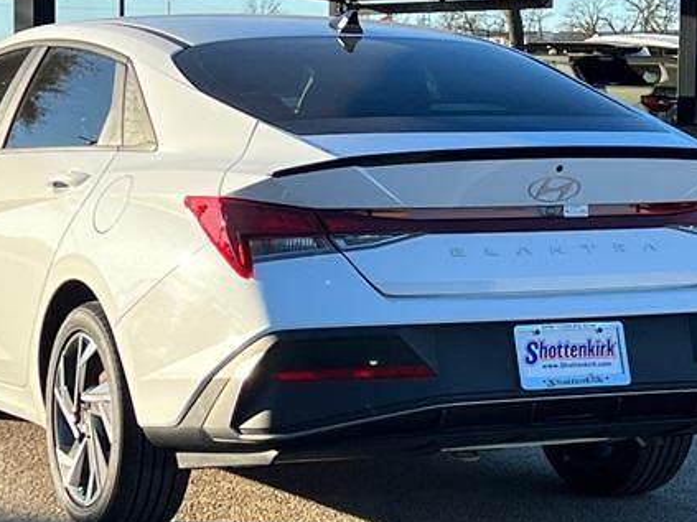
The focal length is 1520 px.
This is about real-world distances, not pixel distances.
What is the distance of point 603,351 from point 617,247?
12.0 inches

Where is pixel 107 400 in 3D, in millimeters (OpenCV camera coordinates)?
(-740, 431, 4645)

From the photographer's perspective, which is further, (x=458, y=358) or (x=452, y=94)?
(x=452, y=94)

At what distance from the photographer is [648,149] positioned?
449 cm

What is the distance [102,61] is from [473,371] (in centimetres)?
188

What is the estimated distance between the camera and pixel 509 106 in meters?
4.87

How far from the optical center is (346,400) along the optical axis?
4062 mm

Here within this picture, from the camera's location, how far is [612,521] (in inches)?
202

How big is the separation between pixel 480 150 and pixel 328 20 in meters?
1.60

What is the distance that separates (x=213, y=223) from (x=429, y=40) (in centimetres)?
164

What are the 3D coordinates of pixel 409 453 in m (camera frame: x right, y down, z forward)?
(0.17, 0.54, 4.23)

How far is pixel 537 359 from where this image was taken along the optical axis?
4.21 meters

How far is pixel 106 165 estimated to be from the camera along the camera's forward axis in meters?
4.81

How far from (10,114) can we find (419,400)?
226cm

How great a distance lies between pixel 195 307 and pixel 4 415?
2.59 meters

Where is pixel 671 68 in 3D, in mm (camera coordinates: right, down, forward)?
(4739, -2829, 22555)

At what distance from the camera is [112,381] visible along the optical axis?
4511 millimetres

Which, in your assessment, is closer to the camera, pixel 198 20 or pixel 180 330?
pixel 180 330

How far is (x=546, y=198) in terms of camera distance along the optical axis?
4.28m

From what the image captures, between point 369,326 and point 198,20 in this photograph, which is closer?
point 369,326

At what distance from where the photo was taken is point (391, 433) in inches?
162
